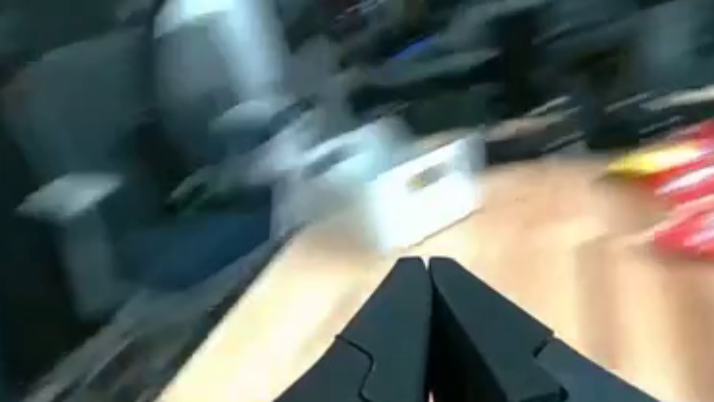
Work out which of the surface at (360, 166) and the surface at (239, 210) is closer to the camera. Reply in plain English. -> The nearer one is the surface at (360, 166).
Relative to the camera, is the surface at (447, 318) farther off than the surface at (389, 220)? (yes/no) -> No
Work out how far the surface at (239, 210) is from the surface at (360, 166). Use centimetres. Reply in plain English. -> 22.9 cm
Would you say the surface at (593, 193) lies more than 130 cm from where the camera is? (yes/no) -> No
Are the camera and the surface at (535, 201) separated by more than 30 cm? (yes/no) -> Yes
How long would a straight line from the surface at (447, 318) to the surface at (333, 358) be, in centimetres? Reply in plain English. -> About 2.0 cm apart.
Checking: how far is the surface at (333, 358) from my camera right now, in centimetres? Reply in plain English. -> Maybe 7.1 cm.
